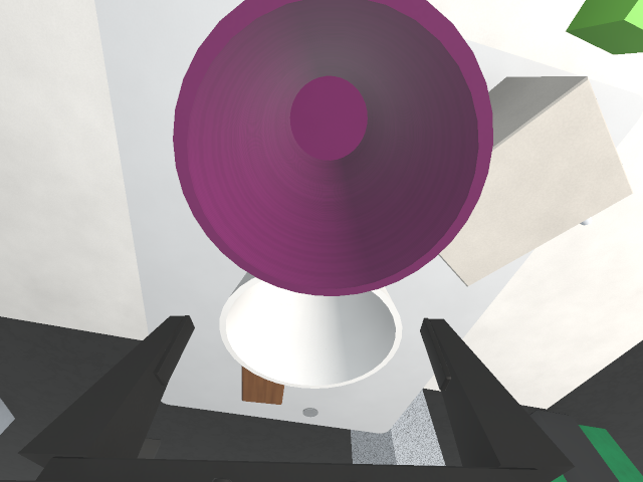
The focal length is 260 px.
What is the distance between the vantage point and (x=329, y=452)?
71.51 inches

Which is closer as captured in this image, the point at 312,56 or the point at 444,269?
the point at 312,56

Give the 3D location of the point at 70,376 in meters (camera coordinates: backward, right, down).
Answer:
(-1.384, -1.317, 0.710)

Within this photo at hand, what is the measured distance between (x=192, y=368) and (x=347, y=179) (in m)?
0.277

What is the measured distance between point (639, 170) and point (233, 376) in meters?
0.383

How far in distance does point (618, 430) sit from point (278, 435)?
2.062 metres

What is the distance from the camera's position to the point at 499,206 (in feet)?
0.411

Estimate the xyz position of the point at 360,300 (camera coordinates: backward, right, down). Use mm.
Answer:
(-172, 25, 39)

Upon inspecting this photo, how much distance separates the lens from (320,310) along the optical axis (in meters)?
0.186

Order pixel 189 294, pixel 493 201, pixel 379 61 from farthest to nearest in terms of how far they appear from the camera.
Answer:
pixel 189 294, pixel 493 201, pixel 379 61

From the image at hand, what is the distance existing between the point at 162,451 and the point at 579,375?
249.6 centimetres

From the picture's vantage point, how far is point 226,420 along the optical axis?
1604mm

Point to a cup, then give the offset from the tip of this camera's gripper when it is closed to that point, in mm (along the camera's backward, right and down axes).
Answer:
[309,333], offset (-47, 0, 22)

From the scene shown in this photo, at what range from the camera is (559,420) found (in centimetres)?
144.8

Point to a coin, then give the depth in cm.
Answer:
(309, 412), 33.1 cm

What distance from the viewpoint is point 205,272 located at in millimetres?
219

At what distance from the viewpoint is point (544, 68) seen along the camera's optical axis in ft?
0.463

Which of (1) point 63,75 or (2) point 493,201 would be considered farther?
(1) point 63,75

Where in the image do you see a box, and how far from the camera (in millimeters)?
(538, 173), 117 millimeters

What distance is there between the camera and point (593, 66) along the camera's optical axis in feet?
0.461
